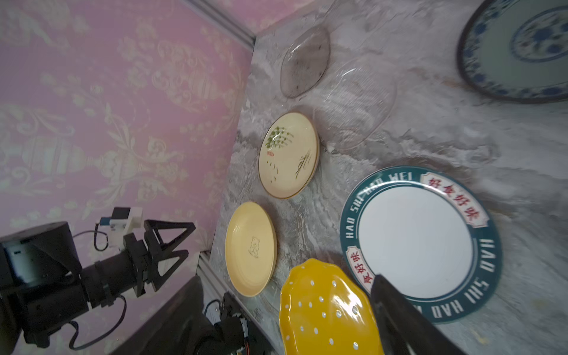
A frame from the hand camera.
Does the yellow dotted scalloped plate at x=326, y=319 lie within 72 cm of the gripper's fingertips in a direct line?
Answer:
Yes
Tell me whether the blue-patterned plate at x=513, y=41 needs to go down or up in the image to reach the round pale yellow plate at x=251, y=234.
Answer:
Down
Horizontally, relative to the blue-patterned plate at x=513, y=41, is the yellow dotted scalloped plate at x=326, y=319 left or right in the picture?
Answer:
Left
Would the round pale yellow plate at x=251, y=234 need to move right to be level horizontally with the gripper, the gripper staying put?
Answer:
Yes
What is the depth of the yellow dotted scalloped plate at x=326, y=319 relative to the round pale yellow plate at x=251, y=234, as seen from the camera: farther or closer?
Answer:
Closer
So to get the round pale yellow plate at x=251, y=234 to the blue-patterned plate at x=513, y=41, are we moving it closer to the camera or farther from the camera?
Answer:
Closer
